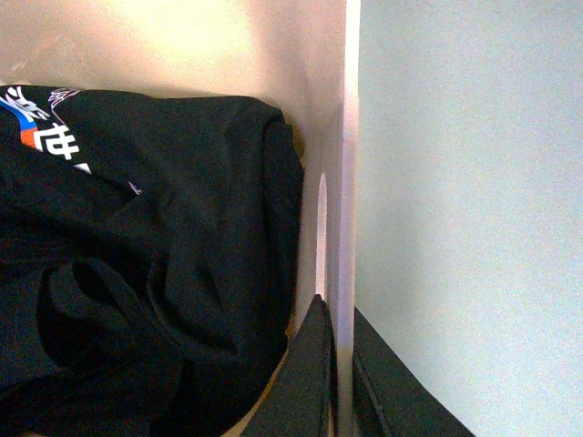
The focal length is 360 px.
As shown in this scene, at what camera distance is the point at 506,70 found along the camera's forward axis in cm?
36.4

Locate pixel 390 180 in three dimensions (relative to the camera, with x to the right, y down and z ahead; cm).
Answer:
(9.6, -4.1, 35.4)

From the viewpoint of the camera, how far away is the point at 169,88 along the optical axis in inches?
9.30

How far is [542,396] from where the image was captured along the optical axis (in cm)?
33.0

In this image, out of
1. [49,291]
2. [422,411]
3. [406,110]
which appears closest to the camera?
[422,411]

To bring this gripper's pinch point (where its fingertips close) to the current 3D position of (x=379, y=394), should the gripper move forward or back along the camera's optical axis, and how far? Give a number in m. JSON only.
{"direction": "back", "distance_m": 0.035}

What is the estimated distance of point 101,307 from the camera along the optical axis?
0.746 ft

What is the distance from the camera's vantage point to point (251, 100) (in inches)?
8.64

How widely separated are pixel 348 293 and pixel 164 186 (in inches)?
7.36

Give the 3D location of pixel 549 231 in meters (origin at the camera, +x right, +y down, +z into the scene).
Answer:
(0.249, 0.009, 0.347)

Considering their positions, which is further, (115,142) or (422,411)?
(115,142)

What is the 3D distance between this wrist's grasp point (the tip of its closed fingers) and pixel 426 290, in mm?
277

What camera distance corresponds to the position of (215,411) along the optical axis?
22.2cm

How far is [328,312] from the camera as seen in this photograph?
88 mm

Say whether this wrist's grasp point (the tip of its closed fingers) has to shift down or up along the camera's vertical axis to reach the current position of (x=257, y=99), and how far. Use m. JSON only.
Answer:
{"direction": "up", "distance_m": 0.098}

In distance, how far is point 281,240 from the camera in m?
0.214

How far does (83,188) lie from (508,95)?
395mm

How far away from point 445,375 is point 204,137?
30.1 centimetres

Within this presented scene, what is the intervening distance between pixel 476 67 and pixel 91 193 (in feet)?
1.222

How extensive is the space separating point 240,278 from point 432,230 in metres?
0.225

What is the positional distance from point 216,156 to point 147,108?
57 millimetres

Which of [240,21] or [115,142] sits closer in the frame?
[240,21]

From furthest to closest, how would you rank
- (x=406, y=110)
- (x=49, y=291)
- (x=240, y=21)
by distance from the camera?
(x=406, y=110) → (x=49, y=291) → (x=240, y=21)

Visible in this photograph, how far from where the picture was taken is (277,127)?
8.58 inches

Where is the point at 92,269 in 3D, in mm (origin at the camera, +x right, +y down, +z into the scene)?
(-128, 30, 231)

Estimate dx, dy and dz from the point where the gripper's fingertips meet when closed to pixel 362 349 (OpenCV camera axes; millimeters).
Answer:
(7, 4, -24)

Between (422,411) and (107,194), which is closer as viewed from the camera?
(422,411)
